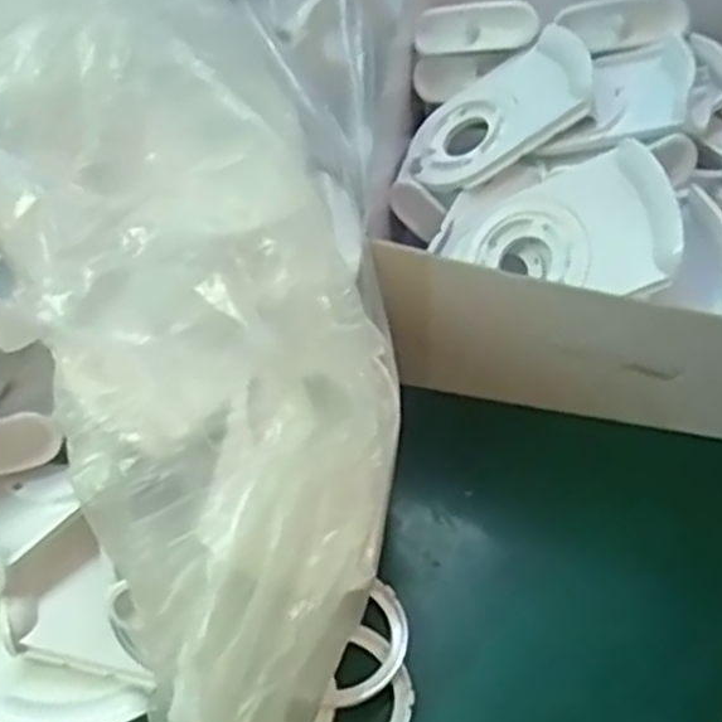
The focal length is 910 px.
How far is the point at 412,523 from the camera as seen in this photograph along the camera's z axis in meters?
0.353

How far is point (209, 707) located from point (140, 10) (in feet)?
0.676

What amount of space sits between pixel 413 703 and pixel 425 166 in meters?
0.214

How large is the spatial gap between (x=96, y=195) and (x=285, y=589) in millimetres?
132

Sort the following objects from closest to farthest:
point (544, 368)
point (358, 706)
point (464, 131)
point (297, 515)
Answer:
1. point (297, 515)
2. point (358, 706)
3. point (544, 368)
4. point (464, 131)

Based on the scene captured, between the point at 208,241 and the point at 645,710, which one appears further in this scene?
the point at 645,710

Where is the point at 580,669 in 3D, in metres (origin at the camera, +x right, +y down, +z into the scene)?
(0.079, 0.111, 0.329)

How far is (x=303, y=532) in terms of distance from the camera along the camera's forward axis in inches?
10.41

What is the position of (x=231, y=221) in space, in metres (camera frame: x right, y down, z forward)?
(-0.041, -0.044, 0.286)

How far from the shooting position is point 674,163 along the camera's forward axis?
0.349m

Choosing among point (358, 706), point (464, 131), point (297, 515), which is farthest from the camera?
point (464, 131)

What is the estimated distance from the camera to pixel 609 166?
332mm

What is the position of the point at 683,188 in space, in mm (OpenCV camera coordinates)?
(126, -67, 351)

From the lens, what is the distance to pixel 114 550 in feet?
0.890

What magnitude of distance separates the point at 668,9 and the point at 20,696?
369 millimetres

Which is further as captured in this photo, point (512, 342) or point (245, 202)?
point (512, 342)

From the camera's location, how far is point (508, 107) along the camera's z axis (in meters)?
0.377

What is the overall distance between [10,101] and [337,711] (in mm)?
223

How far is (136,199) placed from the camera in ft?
0.930

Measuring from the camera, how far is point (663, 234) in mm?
314

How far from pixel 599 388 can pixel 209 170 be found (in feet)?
0.572

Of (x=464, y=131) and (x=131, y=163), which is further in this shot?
(x=464, y=131)

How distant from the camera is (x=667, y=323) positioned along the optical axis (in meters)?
0.306
